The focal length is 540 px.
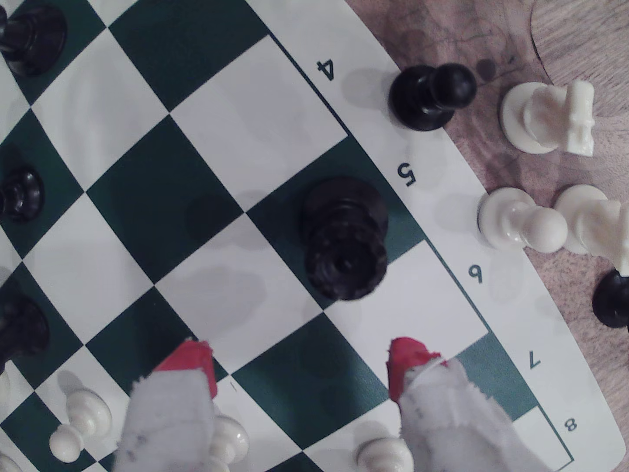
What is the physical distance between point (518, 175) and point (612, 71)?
0.050 meters

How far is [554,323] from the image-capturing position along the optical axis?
0.156m

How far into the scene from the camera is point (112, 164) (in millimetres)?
151

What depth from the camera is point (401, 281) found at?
155mm

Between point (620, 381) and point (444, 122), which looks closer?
point (444, 122)

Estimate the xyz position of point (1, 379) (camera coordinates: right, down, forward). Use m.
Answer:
(-0.122, 0.054, 0.164)

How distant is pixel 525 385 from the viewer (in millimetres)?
161

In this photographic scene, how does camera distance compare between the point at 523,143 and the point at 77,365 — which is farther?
the point at 77,365

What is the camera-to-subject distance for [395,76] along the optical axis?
143 millimetres

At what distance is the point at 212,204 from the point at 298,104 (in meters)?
0.037

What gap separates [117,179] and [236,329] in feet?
0.192

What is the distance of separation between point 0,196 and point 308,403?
117 mm

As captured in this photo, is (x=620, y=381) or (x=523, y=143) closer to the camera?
(x=523, y=143)

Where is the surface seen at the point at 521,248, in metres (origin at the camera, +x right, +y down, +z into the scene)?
(0.061, 0.004, 0.149)

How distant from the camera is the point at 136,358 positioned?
0.165 metres

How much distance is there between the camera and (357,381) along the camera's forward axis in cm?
16.3

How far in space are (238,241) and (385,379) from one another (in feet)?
0.203

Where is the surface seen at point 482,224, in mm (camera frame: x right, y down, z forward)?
(47, -3, 147)

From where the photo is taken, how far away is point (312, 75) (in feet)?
0.471

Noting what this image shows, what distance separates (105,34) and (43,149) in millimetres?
42

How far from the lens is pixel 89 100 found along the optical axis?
0.147 metres
